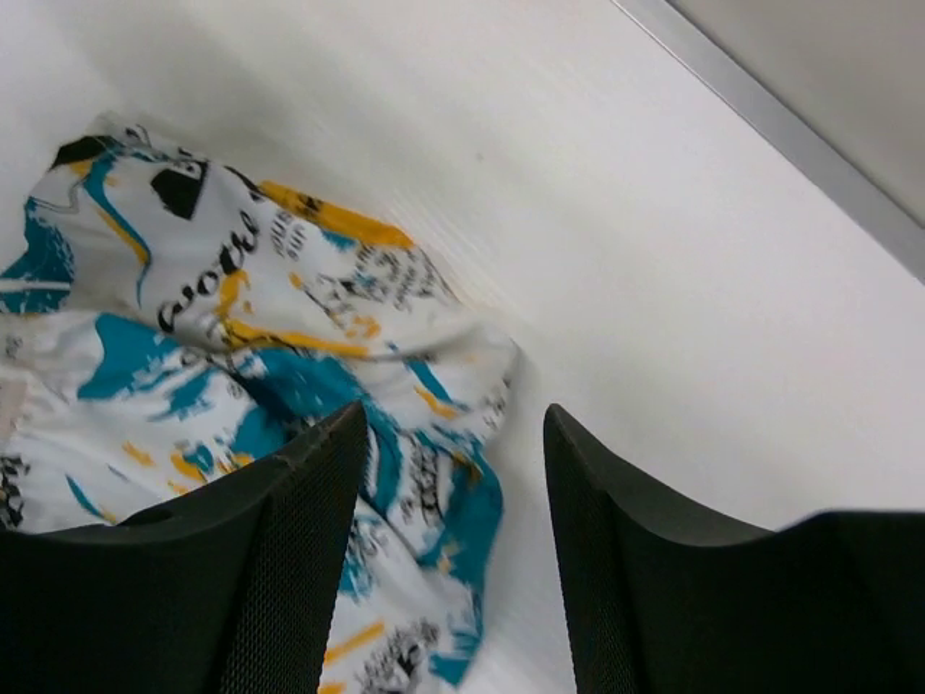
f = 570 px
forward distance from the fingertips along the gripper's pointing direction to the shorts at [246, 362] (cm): 5.4
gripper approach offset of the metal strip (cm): 17.9
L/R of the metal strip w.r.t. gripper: right
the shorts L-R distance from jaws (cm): 8.4 to the left
